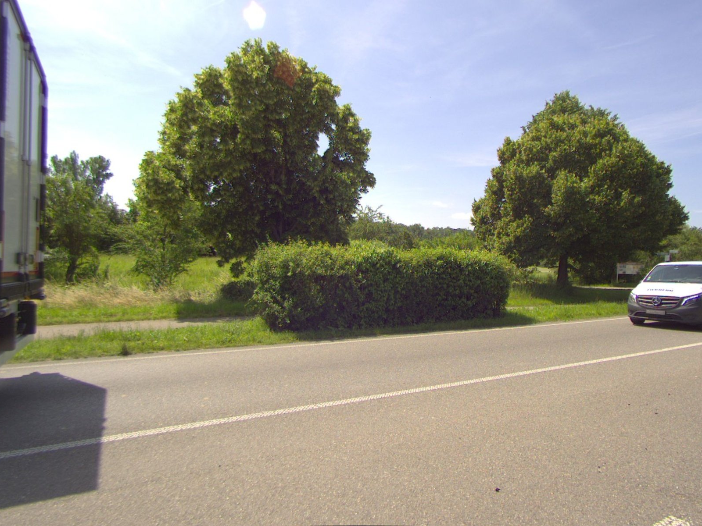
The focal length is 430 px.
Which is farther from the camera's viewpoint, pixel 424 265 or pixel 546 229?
pixel 546 229

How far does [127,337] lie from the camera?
8.56 meters

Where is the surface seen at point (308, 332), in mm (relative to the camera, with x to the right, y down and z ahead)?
(-914, 1438, 9278)

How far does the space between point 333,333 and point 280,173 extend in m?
7.38

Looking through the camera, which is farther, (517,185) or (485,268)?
(517,185)

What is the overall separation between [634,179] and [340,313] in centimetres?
1875

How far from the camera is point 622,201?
20.0 m

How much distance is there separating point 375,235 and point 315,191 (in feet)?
47.2

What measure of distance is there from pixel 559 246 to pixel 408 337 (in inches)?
638

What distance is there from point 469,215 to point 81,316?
26654mm

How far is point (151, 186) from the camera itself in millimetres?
12815

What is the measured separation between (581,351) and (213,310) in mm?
9611

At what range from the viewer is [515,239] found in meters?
22.8

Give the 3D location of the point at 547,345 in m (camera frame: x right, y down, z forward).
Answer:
(3.73, 1.50, 8.10)

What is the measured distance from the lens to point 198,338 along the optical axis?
819cm

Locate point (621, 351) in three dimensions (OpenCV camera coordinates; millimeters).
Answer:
(4841, 1525, 7609)

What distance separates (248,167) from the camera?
15306 millimetres

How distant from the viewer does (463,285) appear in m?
12.2

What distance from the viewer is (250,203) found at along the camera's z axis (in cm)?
1540

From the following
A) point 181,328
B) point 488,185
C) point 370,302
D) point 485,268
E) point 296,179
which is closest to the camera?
point 181,328

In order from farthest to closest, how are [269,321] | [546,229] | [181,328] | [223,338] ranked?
[546,229], [269,321], [181,328], [223,338]

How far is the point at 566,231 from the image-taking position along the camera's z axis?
2238cm
